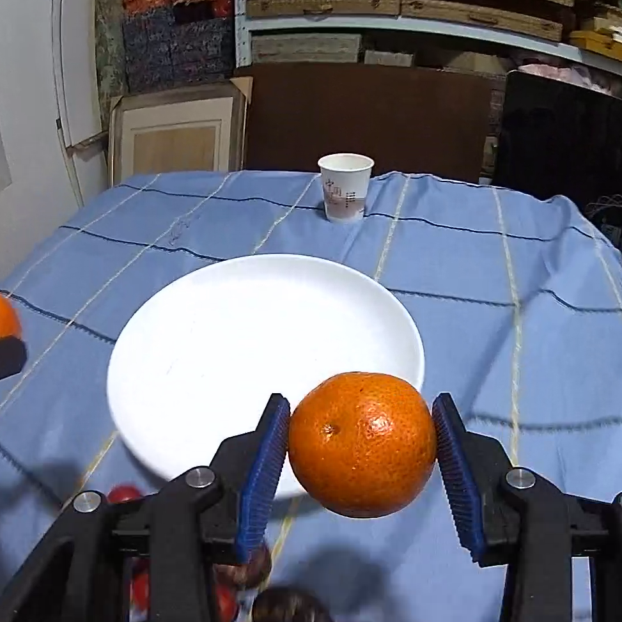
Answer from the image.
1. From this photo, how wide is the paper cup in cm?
5.9
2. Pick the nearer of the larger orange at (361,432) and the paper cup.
larger orange
